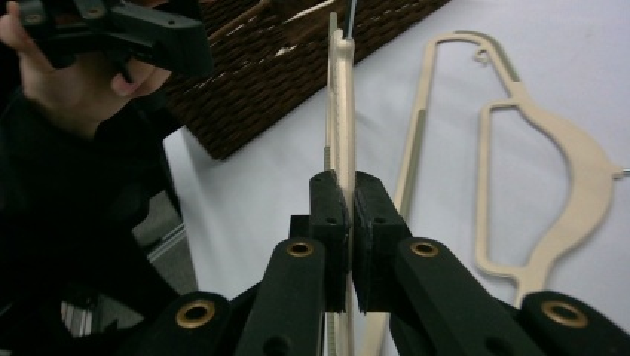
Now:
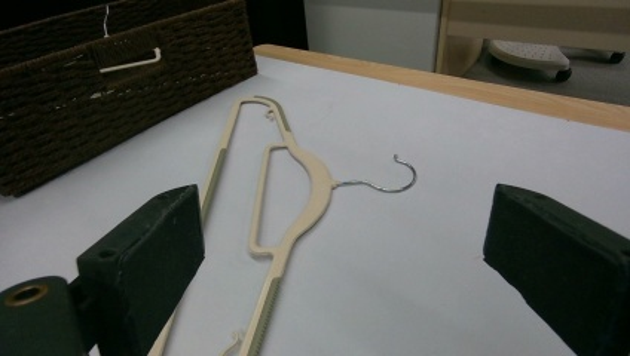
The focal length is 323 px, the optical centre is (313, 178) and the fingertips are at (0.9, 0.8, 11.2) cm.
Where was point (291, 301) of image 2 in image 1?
out of view
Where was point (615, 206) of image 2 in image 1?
out of view
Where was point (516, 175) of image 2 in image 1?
out of view
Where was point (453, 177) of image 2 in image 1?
out of view
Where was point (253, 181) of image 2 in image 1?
[468, 158]
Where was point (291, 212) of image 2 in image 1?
[538, 213]
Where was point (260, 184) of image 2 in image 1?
[481, 164]
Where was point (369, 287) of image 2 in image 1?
out of view
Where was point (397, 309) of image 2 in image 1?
out of view
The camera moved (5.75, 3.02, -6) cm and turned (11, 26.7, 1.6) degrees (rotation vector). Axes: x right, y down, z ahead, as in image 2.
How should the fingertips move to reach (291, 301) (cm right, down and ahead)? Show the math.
In image 1: out of view, so can't triangulate
Depth by eye ≈ 22.5 cm
Right of the camera = (x − centre x) × depth / focal length = (291 − 313) × 22.5 / 323 = -1.5 cm
Down from the camera = (y − centre y) × depth / focal length = (301 − 178) × 22.5 / 323 = 8.6 cm
From the fingertips = (right, down, depth) − fingertips = (-1.5, 8.6, 22.5) − (0.9, 0.8, 11.2) = (-2.4, 7.8, 11.3) cm
Would closing now pinch that exact spot? no
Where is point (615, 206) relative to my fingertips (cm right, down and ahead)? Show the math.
In image 1: out of view, so can't triangulate
Depth by eye ≈ 25.1 cm
Right of the camera ≈ 23.7 cm
Down from the camera ≈ 2.2 cm
From the fingertips = (right, down, depth) − fingertips = (23.7, 2.2, 25.1) − (0.9, 0.8, 11.2) = (22.8, 1.4, 13.9) cm
Would closing now pinch that exact spot? no
